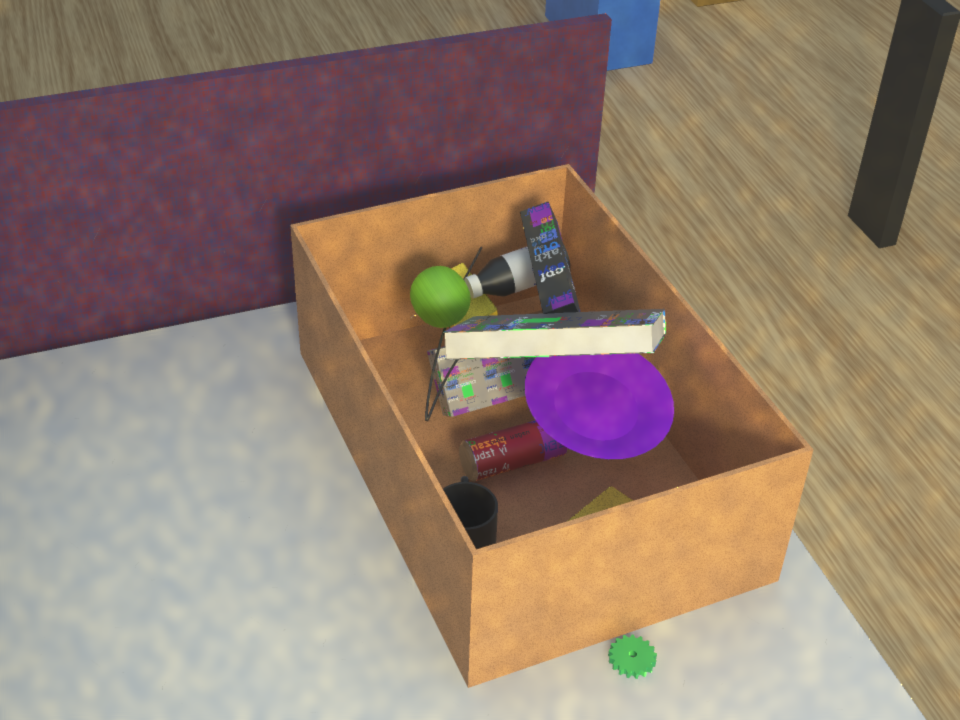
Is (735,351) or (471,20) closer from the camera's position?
(735,351)

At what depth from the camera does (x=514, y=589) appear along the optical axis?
55.45 inches

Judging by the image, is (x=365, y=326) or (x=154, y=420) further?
(x=365, y=326)

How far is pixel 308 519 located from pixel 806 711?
2.048 feet

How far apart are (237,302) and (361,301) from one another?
0.727ft

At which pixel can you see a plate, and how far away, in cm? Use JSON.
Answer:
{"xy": [600, 403], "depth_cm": 163.7}

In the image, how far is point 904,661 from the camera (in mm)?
2288

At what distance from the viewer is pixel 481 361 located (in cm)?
175.2

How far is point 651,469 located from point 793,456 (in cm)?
30.7

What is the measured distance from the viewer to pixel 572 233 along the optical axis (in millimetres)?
1912

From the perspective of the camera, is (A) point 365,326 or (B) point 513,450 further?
(A) point 365,326

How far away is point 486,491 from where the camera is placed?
5.177 ft

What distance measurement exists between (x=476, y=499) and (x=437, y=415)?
0.773 ft

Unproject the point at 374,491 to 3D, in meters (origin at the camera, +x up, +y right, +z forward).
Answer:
(-0.162, -0.130, 1.680)

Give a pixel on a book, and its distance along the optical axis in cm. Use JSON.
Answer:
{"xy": [557, 334], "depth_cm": 152.2}

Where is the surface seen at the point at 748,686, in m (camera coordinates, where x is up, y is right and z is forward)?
(-0.360, 0.296, 1.501)

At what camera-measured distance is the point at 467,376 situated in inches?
68.75

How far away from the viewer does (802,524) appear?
2.516m

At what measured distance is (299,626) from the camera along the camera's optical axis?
154.5 centimetres
